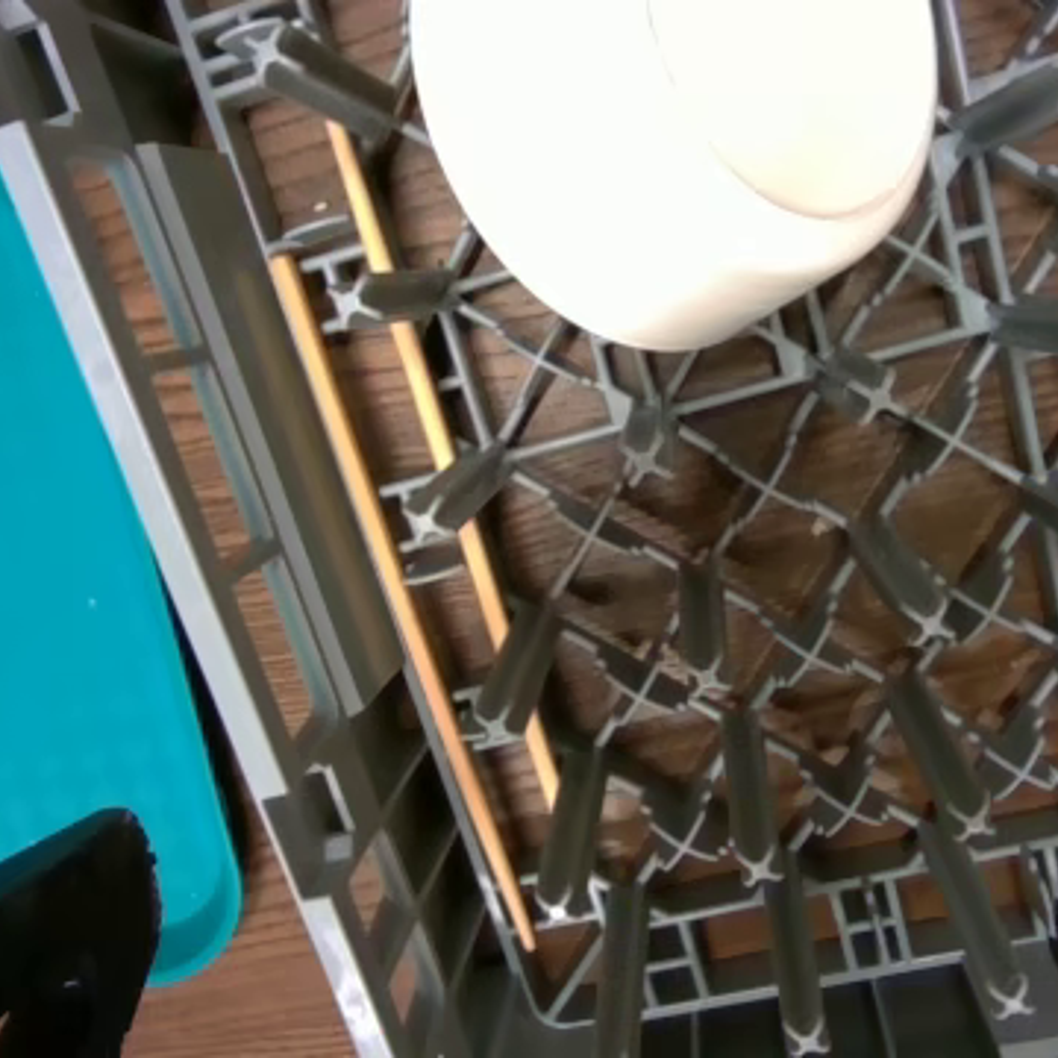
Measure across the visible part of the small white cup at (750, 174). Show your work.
Actual size ≈ 9.7 cm
Edges: (448, 174), (918, 174)
Size in the image = 918 − 448 = 470 px
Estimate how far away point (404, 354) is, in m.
0.272
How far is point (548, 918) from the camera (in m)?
0.329
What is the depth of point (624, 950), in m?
0.294
